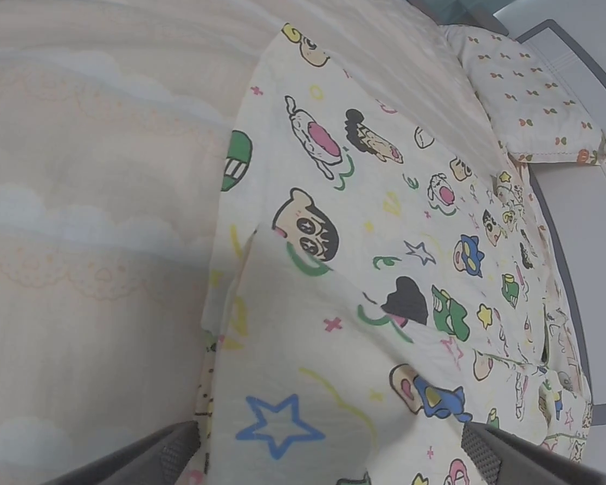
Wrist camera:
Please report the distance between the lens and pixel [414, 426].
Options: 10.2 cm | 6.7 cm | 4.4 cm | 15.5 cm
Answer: 10.2 cm
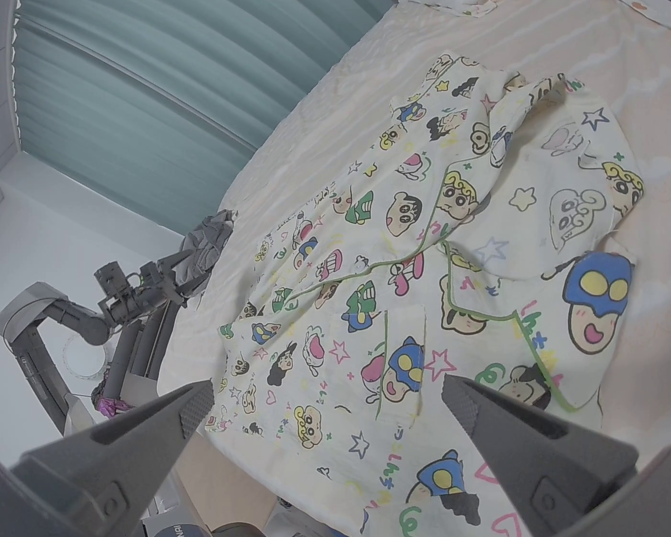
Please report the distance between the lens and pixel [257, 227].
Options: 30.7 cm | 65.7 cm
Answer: 65.7 cm
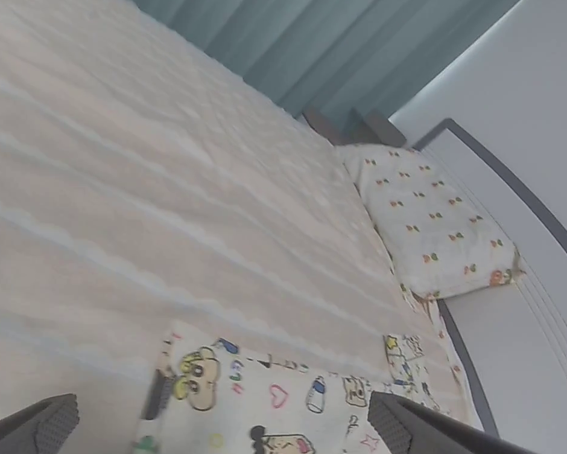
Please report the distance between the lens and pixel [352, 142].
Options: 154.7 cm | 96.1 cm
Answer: 154.7 cm
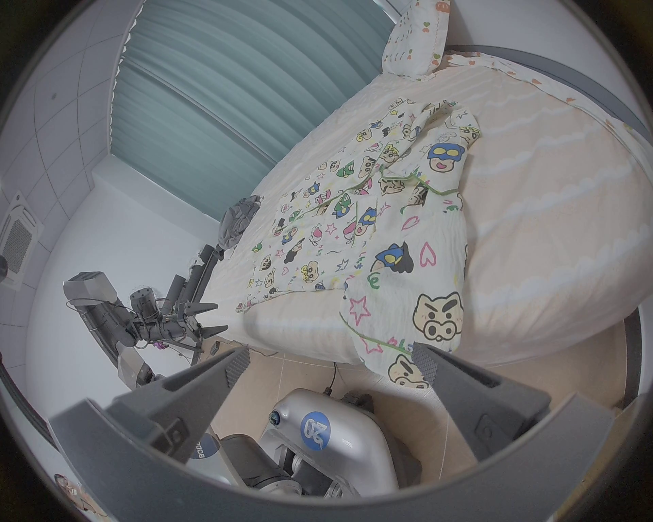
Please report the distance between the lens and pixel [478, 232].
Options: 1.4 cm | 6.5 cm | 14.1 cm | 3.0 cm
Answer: 14.1 cm
